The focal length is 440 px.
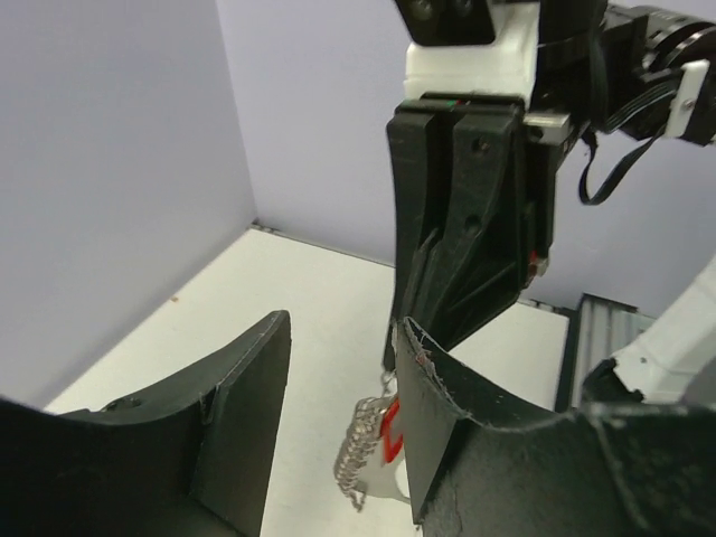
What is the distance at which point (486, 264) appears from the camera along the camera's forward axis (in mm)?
210

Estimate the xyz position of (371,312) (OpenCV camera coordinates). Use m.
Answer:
(0.030, 0.072, 0.812)

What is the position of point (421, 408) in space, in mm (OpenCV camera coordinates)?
(13, 28, 90)

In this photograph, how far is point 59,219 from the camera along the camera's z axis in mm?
613

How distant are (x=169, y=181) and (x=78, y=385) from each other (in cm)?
37.0

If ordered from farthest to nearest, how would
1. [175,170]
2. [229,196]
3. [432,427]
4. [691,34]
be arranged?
[229,196]
[175,170]
[691,34]
[432,427]

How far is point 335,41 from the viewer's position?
73.4 cm

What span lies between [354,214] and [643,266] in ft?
1.787

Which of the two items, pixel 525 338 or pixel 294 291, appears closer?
pixel 525 338

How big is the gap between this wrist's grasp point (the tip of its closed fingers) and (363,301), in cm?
68.5

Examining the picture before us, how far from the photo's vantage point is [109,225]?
68.8cm

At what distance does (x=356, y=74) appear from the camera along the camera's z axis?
75.4cm

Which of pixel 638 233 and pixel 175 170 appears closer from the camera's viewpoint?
pixel 638 233

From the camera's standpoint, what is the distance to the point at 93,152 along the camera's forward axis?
24.93 inches

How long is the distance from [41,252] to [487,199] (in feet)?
2.114

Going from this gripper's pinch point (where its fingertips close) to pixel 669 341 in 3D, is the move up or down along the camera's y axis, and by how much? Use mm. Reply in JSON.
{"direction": "down", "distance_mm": 56}

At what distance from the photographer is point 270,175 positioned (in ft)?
3.197

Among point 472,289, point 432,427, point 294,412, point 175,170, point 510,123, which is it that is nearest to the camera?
point 432,427

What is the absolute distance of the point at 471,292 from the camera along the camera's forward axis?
20.9 cm

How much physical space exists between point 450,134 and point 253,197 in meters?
0.898

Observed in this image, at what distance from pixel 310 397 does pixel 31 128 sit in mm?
520

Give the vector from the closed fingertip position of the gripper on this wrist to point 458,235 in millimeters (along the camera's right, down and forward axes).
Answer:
(49, -33, 40)

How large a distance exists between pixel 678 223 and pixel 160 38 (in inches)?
33.90

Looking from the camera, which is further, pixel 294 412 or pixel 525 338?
pixel 525 338

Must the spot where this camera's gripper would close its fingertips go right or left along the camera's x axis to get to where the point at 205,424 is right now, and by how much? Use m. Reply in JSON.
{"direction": "left", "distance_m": 0.020}

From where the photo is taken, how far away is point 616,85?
235 mm

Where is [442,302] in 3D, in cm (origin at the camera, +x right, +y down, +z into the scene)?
(3.9, 1.3, 19.6)
